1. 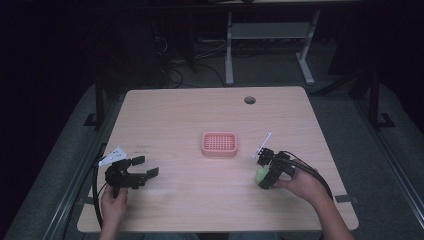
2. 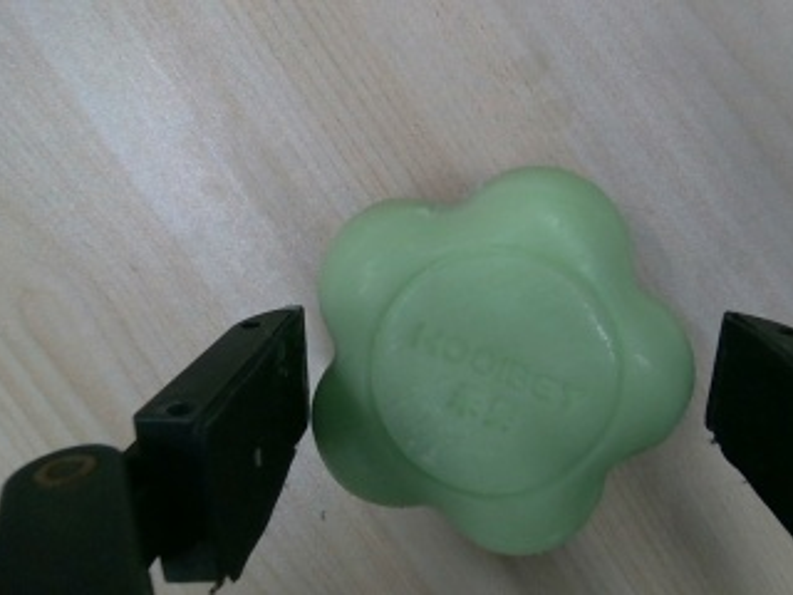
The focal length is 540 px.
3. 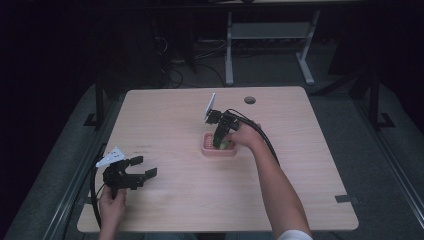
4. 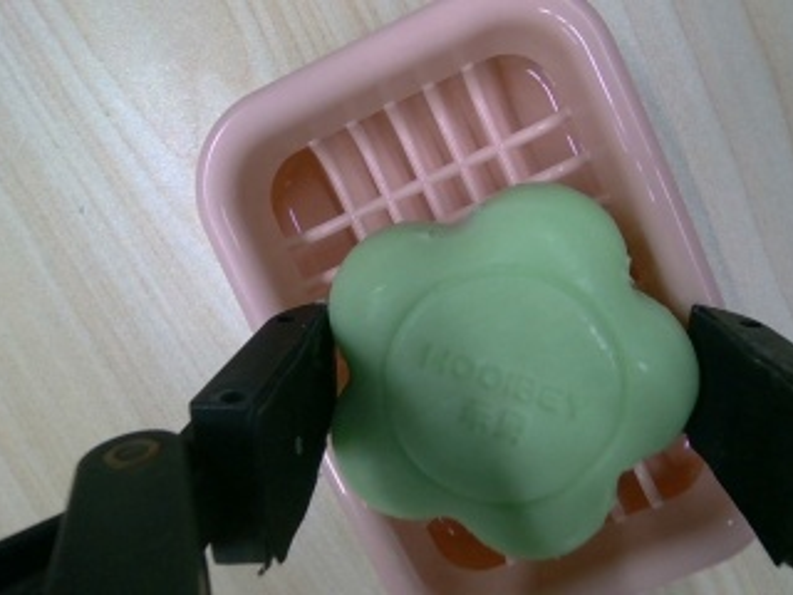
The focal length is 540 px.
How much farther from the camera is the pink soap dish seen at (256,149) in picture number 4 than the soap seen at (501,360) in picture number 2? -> 1 inch.
